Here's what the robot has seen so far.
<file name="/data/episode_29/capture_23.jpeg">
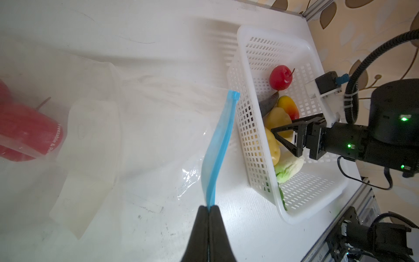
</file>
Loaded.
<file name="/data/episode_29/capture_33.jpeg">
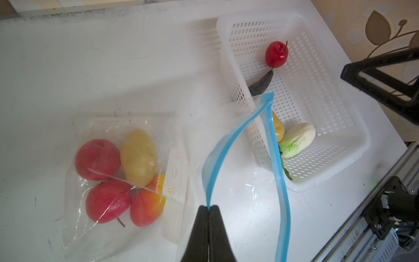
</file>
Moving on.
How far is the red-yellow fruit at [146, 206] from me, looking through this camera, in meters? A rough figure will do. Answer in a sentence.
The image puts the red-yellow fruit at [146, 206] at a depth of 0.23 metres.

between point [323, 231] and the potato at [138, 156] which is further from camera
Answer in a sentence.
Between point [323, 231] and the potato at [138, 156], the one lying at greater depth is point [323, 231].

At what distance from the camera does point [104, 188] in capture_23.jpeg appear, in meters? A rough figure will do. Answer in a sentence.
Along the camera's viewing axis, point [104, 188] in capture_23.jpeg is 0.22 metres out.

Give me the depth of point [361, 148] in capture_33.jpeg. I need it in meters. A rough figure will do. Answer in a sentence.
The z-distance from the camera to point [361, 148] in capture_33.jpeg is 0.30 metres.

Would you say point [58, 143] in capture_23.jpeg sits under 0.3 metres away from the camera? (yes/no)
Yes.

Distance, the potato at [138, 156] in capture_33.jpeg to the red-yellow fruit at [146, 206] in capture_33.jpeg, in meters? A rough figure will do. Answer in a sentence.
The straight-line distance between the potato at [138, 156] in capture_33.jpeg and the red-yellow fruit at [146, 206] in capture_33.jpeg is 0.07 metres.

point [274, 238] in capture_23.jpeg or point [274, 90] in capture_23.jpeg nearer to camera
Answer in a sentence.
Looking at point [274, 238] in capture_23.jpeg and point [274, 90] in capture_23.jpeg, the camera sits closer to point [274, 238] in capture_23.jpeg.

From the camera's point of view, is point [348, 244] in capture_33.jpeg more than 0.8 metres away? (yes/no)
No.

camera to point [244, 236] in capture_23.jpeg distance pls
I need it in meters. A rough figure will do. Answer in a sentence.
Judging by eye, point [244, 236] in capture_23.jpeg is 0.31 metres from the camera.

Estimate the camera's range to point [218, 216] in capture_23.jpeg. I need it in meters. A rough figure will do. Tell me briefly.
The scene depth at point [218, 216] in capture_23.jpeg is 0.08 metres.

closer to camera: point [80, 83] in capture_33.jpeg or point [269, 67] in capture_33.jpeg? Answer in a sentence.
Of point [80, 83] in capture_33.jpeg and point [269, 67] in capture_33.jpeg, the one in front from the camera's view is point [80, 83] in capture_33.jpeg.

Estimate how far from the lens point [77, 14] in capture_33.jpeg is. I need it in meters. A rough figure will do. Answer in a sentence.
The distance from the camera to point [77, 14] in capture_33.jpeg is 0.33 metres.

